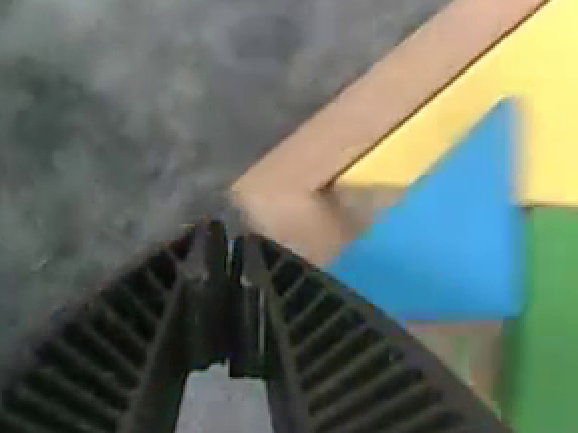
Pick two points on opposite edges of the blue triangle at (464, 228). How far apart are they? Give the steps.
Physical size ≈ 2.5 cm
Edges: (419, 180), (525, 294)
Size in pixels = √((525 - 419)² + (294 - 180)²) = 156 px
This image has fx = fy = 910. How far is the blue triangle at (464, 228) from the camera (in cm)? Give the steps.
Distance = focal length × physical size / size in pixels = 910 × 2.5 / 156 = 14.6 cm
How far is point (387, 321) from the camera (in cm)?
10.6
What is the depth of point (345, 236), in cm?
15.0
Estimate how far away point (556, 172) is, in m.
0.15
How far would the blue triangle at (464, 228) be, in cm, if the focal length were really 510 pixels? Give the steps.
Distance = focal length × physical size / size in pixels = 510 × 2.5 / 156 = 8.2 cm
